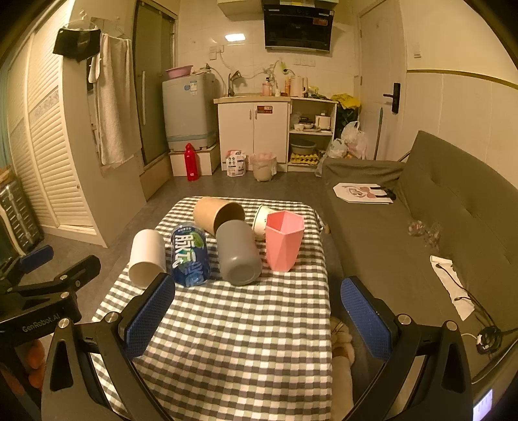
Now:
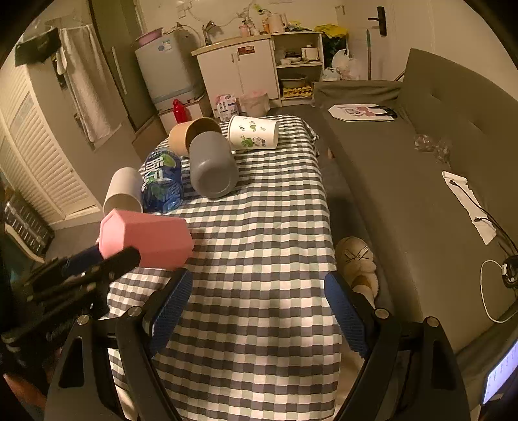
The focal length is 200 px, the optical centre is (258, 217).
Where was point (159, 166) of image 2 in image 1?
[190, 246]
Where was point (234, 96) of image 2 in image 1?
[245, 153]
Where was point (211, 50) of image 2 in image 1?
[233, 102]
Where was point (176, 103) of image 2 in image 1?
[188, 147]
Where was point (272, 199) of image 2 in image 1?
[286, 296]
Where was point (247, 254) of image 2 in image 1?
[265, 340]
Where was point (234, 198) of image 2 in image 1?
[254, 288]
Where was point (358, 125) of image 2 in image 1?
[359, 206]
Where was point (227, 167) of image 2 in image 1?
[253, 265]
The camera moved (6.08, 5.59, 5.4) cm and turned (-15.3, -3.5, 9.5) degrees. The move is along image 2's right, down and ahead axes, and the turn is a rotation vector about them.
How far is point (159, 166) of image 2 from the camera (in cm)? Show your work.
Same point in image 1: (190, 246)
Lens distortion: too large to triangulate
Estimated depth ≈ 26.8 cm
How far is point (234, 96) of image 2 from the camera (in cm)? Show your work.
Same point in image 1: (245, 153)
Lens distortion: too large to triangulate
Estimated depth ≈ 171.1 cm
